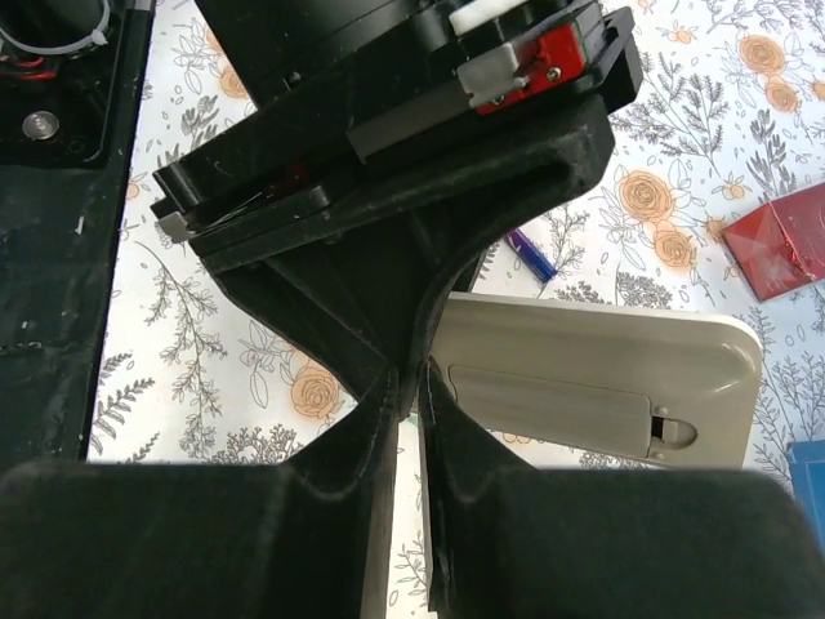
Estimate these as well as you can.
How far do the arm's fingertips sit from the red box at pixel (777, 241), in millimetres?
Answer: 275
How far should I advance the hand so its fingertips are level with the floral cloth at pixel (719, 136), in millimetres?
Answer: 257
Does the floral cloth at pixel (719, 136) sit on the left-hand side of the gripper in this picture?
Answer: no
